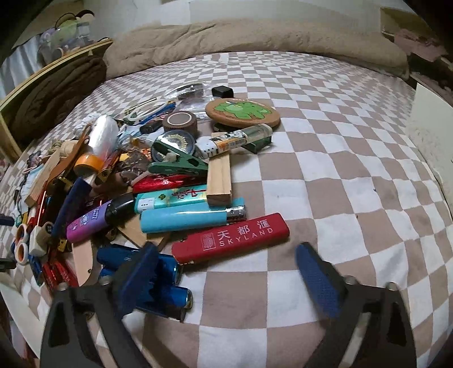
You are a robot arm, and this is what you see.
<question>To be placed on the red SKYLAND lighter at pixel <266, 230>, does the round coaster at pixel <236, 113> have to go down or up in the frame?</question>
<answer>down</answer>
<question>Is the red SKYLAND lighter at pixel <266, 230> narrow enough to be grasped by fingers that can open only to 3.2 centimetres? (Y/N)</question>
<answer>Y</answer>
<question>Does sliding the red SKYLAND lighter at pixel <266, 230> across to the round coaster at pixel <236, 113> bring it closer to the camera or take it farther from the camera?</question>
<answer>farther</answer>
